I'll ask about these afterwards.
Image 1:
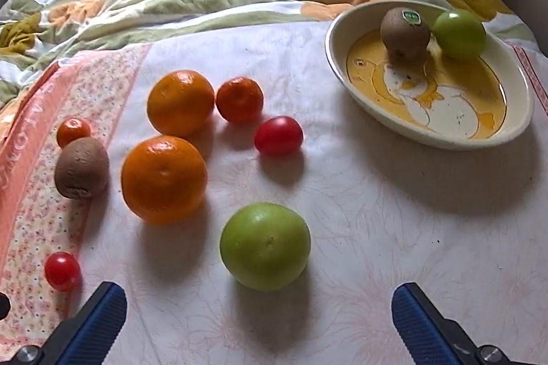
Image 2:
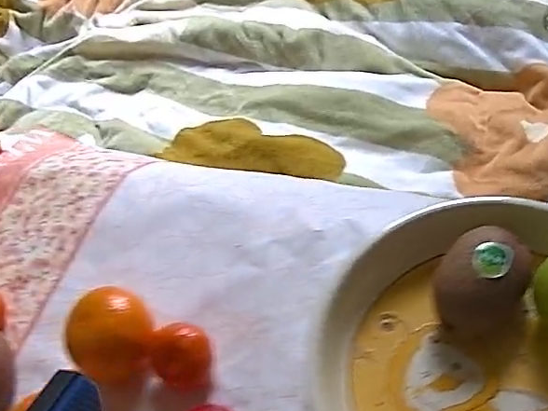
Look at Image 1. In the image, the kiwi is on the right.
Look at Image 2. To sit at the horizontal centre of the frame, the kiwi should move left.
